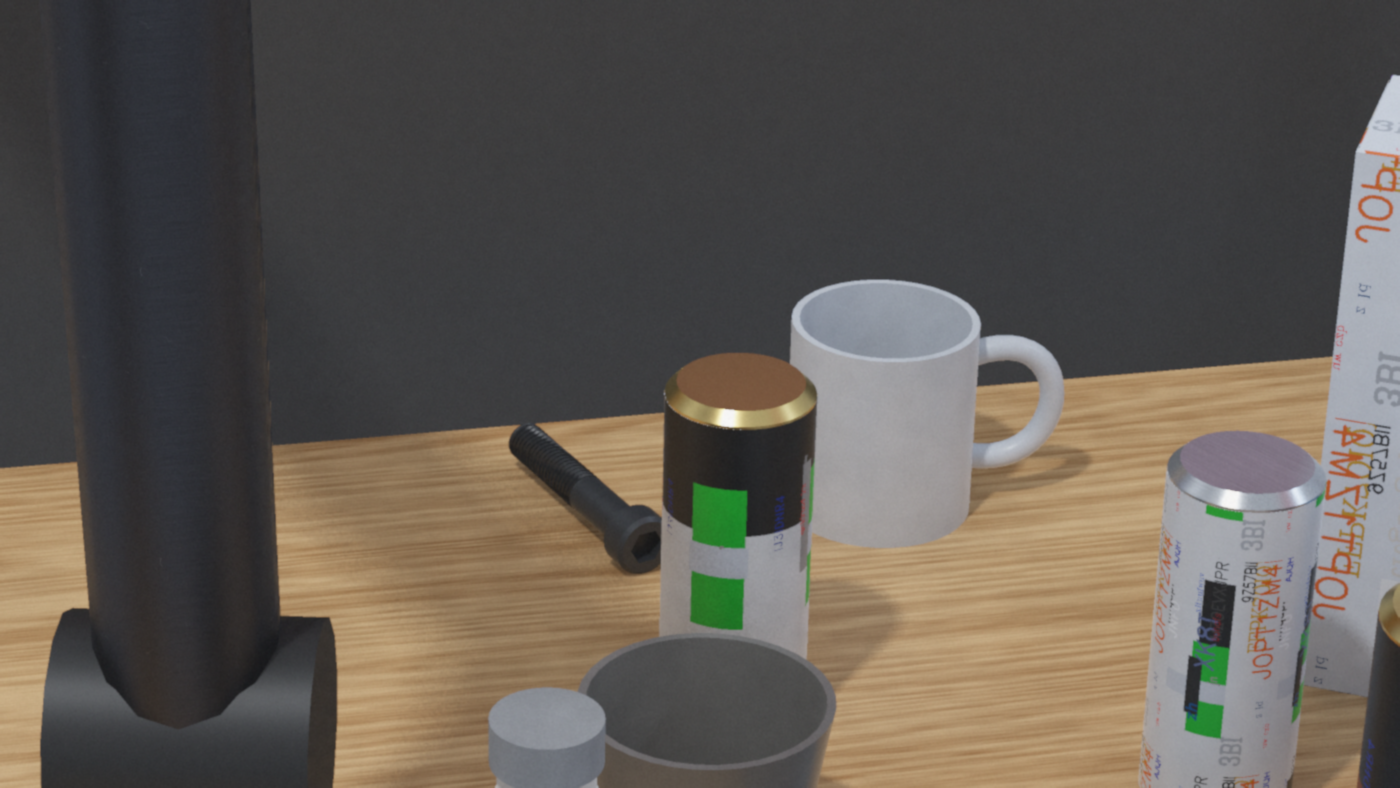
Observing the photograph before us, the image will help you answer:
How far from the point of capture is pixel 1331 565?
134.1 cm

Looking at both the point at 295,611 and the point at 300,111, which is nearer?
the point at 295,611

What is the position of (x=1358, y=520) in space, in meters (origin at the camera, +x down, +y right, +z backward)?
(0.045, 0.237, -1.330)

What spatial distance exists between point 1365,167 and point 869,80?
419mm

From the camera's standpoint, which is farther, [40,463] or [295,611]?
[40,463]

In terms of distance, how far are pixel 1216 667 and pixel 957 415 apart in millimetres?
226

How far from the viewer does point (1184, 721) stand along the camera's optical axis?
1.259 metres

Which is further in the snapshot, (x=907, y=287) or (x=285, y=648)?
(x=907, y=287)

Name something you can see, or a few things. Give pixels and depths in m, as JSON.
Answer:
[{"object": "mug", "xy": [904, 408], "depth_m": 1.425}, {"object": "bolt", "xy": [592, 500], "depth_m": 1.445}]

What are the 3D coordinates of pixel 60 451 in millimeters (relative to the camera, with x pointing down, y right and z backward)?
(26, -285, -1650)

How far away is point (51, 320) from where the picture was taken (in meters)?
1.620

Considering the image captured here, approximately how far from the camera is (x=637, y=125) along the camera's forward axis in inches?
64.60

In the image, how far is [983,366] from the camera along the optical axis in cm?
173.7

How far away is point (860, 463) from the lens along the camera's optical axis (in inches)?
56.57

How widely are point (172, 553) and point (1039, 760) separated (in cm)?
39.4

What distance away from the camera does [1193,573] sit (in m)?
1.234

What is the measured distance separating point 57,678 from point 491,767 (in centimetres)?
18.8

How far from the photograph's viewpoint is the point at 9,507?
57.71 inches
